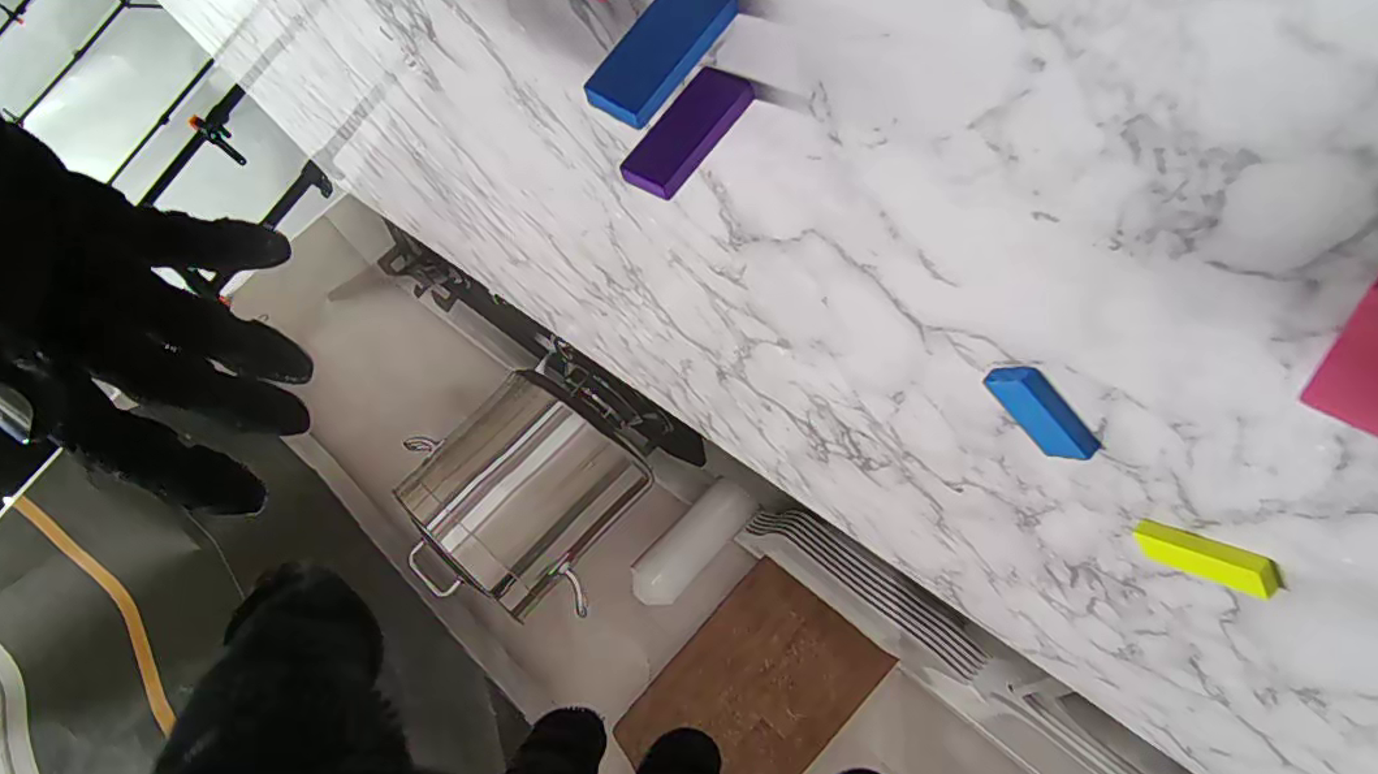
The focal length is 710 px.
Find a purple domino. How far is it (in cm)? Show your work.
Pixel: (713, 100)
Edges: (641, 186), (734, 75)
Size in pixels = sqrt((734 - 641)^2 + (186 - 75)^2) = 145 px
True size ≈ 4.6 cm
Depth = focal length * true size / size in pixels = 710 * 4.6 / 145 = 22.5 cm
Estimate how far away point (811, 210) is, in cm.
25.6
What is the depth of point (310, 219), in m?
1.078
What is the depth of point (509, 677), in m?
0.765
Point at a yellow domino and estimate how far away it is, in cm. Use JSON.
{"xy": [1182, 549], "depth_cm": 26.1}
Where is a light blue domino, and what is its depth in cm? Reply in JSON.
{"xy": [1020, 387], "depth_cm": 24.7}
